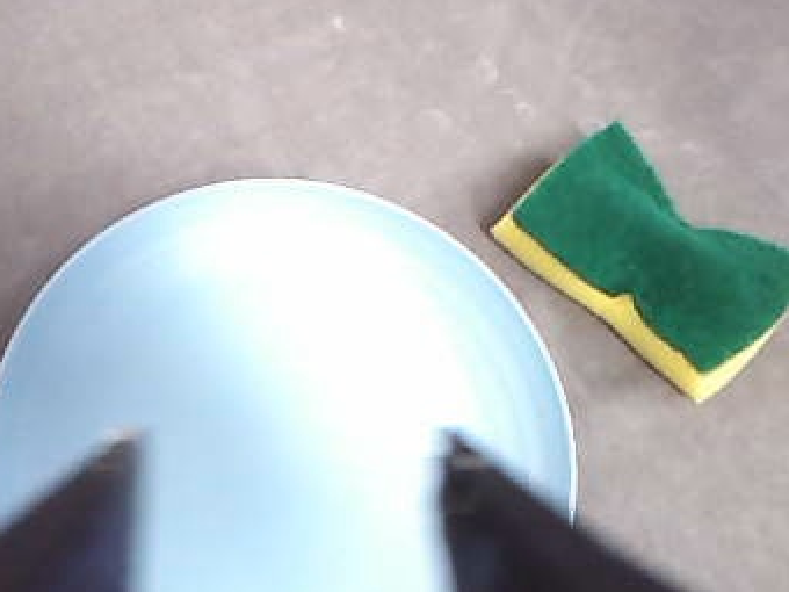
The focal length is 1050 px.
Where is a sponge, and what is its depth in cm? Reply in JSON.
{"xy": [655, 258], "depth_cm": 40.5}
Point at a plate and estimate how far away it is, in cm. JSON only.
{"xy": [277, 393], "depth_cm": 39.0}
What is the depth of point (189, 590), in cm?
35.4
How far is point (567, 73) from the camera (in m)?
0.491
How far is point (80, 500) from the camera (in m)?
0.109
